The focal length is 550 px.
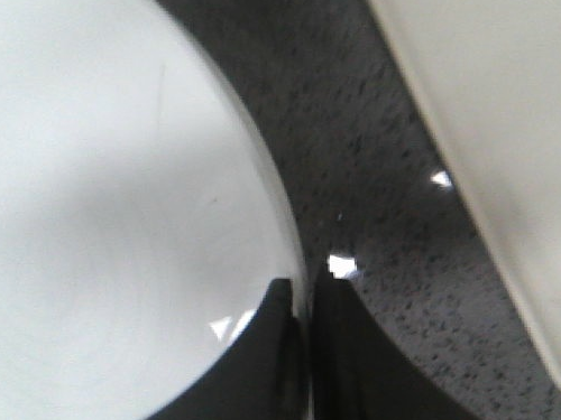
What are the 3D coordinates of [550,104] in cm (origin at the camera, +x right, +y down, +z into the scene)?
(7.7, -3.0, 15.3)

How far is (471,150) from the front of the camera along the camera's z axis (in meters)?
0.159

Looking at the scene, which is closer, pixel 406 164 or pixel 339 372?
pixel 339 372

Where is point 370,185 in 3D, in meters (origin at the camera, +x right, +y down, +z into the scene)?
(0.028, -0.008, 0.170)

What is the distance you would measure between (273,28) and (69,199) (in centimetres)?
7.6

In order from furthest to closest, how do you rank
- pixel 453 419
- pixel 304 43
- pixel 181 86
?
pixel 304 43 > pixel 181 86 > pixel 453 419

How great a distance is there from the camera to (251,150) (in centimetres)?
14.3

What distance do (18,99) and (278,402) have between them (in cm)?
11.6

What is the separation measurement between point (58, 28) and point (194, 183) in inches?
2.04

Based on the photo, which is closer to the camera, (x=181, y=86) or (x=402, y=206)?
(x=181, y=86)

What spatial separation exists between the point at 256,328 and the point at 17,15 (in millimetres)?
105

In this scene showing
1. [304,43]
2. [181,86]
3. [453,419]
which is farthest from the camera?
[304,43]

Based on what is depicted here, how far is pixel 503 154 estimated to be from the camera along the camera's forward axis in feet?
0.525

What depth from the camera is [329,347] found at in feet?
0.310

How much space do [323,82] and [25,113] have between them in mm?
83

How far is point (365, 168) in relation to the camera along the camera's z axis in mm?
169

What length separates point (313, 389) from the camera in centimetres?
10.6

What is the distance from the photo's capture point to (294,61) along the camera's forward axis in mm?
165

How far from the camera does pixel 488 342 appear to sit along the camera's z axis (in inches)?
6.90

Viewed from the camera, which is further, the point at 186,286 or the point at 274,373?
the point at 186,286

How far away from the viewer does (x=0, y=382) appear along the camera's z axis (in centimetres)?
17.0

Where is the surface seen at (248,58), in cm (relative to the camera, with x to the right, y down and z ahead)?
(-1.0, -4.6, 16.7)

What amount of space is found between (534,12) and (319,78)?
6.3 cm
